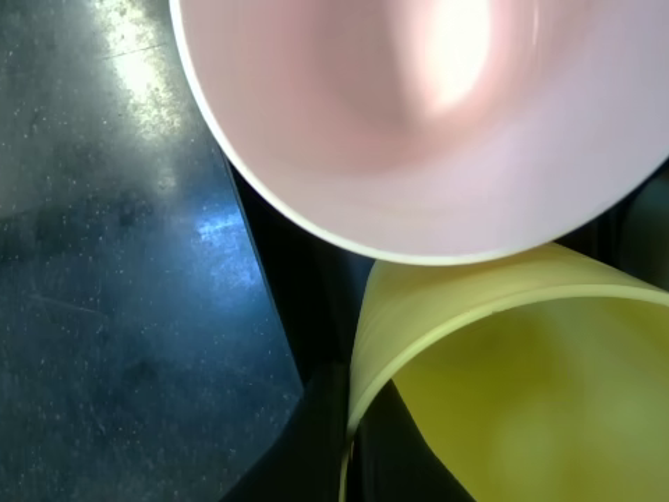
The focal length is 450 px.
Q: Find the distance between point (218, 222) and the camera. Report lengths in inches. A rough figure will do. Digits only.
A: 6
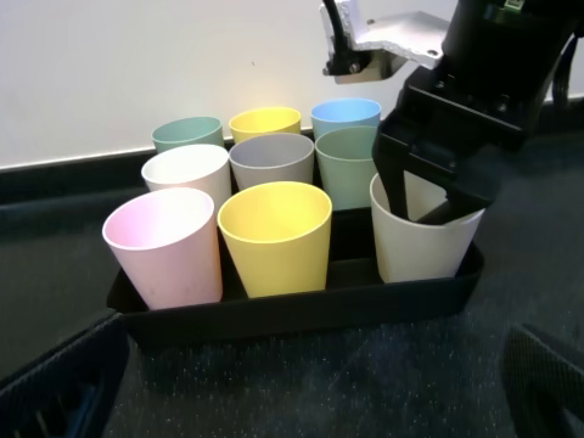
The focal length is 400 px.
Q: Find the distance between the black tray seen at (302, 307) and the camera. Report lengths in inches. A rough figure will do. Digits only.
A: 10
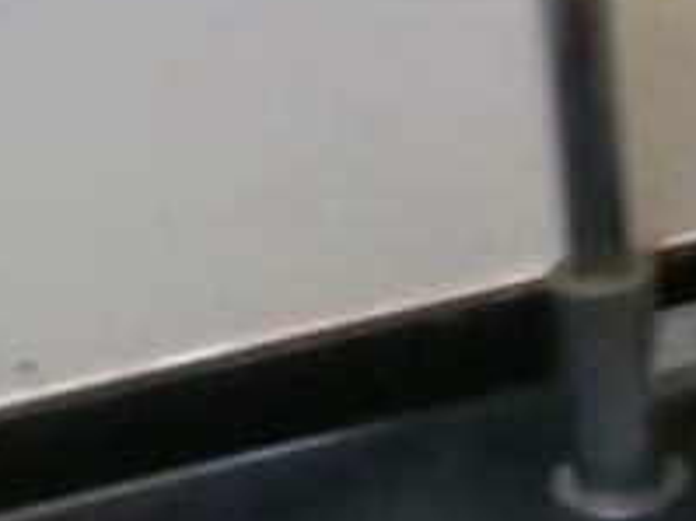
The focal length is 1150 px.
Q: Find the distance between the faucet seen at (582, 117) and the camera. Report lengths in inches. A rough figure will do. Digits only.
A: 15
